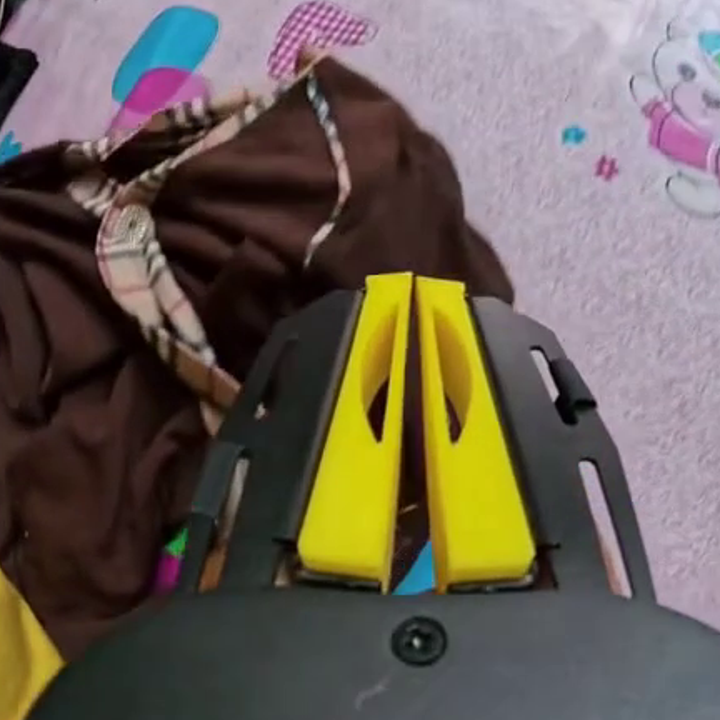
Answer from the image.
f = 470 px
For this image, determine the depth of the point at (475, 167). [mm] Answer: roughly 298 millimetres
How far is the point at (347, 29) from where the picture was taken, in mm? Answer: roughly 350 millimetres
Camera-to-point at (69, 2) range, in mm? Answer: roughly 599 millimetres
